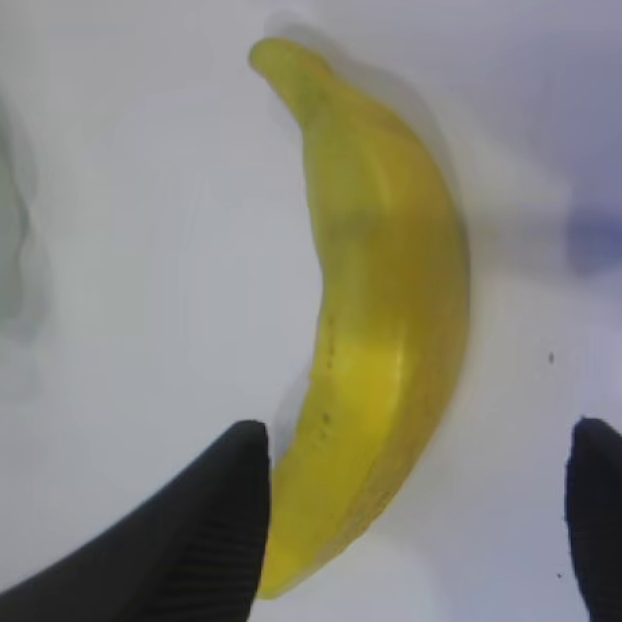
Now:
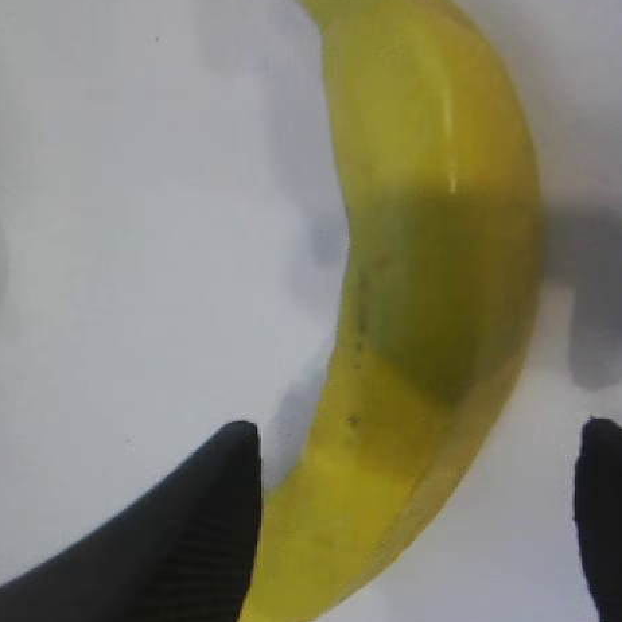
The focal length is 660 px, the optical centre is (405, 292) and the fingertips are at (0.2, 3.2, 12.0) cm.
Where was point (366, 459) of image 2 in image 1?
[337, 448]
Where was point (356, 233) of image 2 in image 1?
[326, 282]
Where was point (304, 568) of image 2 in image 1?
[295, 533]
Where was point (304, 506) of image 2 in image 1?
[293, 485]
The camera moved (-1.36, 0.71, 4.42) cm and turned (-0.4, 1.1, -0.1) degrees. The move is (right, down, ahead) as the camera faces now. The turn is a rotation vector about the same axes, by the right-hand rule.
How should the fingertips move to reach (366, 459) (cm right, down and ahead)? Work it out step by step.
Match in image 1: (337, 448)
Lens distortion: small
Without the rotation = (337, 448) rotated by (0.4, -1.1, 0.1) degrees = (324, 443)
Disparity in x = 324 - 366 = -42 px
Pixels from centre = 324 - 405 = -81 px
Depth = (focal length · move right - pixels from centre · move ahead) / disparity = (660 · (-1.36) - (-81) · 4.42) / (-42) = (-897.6 - (-358.02)) / (-42) = -539.58 / (-42) = 12.8 cm
Right of the camera = (x - centre x) · depth / focal length = (366 - 405) · 12.8 / 660 = -0.8 cm
Down from the camera = (y - centre y) · depth / focal length = (459 - 292) · 12.8 / 660 = 3.2 cm
Offset = (right, down, depth) - fingertips = (-0.8, 3.2, 12.8) - (0.2, 3.2, 12.0) = (-1.0, 0.0, 0.8) cm
Would closing now pinch that exact spot? maybe
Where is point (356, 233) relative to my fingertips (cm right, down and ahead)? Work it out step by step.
Match in image 1: (326, 282)
Lens distortion: small
Without the rotation = (326, 282) rotated by (0.4, -1.1, 0.1) degrees = (313, 277)
Disparity in y = 277 - 233 = 44 px
Pixels from centre = 277 - 292 = -15 px
Depth = (focal length · move down - pixels from centre · move ahead) / disparity = (660 · 0.71 - (-15) · 4.42) / 44 = (468.6 - (-66.3)) / 44 = 534.9 / 44 = 12.2 cm
Right of the camera = (x - centre x) · depth / focal length = (356 - 405) · 12.2 / 660 = -0.9 cm
Down from the camera = (y - centre y) · depth / focal length = (233 - 292) · 12.2 / 660 = -1.1 cm
Offset = (right, down, depth) - fingertips = (-0.9, -1.1, 12.2) - (0.2, 3.2, 12.0) = (-1.1, -4.3, 0.2) cm
Would closing now pinch that exact spot? no
